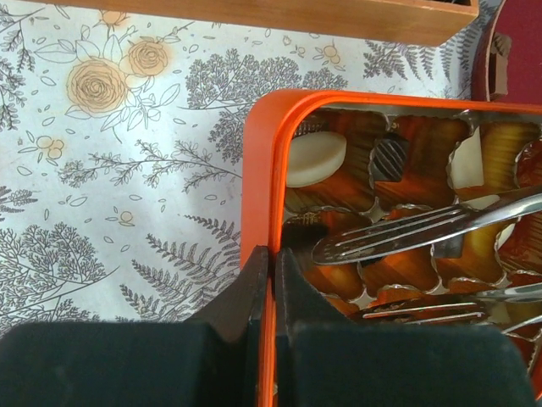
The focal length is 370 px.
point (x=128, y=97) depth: 25.7 cm.
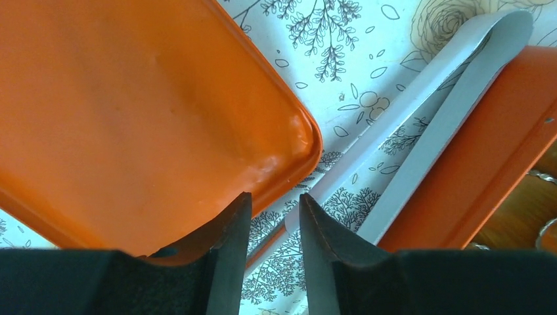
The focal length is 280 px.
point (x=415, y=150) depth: 14.9 cm.
